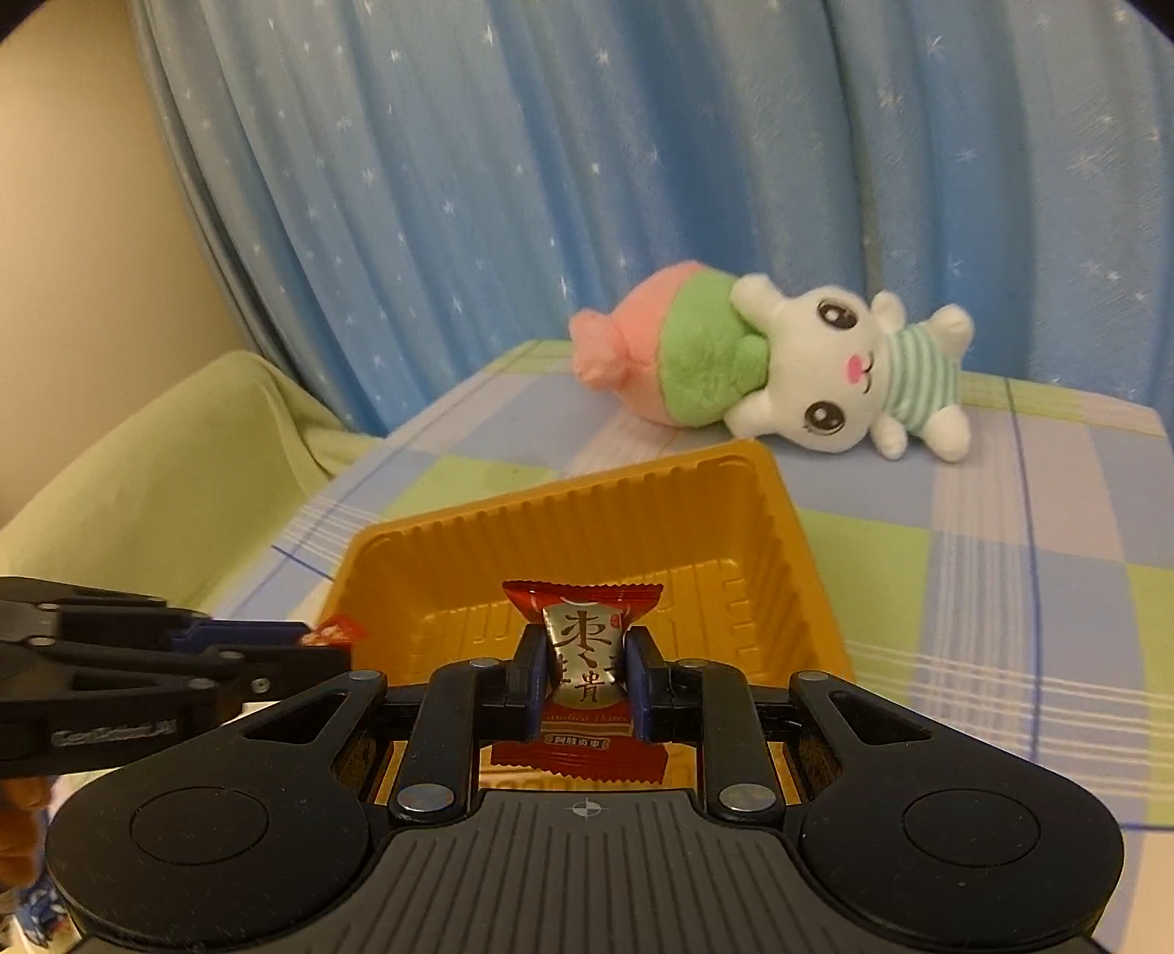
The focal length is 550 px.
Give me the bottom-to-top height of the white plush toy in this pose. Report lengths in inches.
4.4 in.
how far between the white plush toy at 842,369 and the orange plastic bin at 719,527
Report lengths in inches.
5.7 in.
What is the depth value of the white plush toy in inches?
13.3 in.
